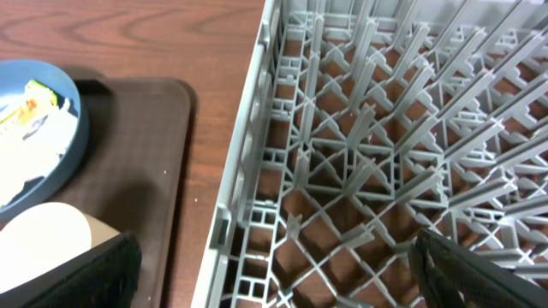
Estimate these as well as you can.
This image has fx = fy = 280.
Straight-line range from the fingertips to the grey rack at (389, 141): 25.5 centimeters.
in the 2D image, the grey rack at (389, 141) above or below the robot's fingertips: Above.
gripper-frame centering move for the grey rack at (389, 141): 13.0 centimeters right and 4.6 centimeters down.
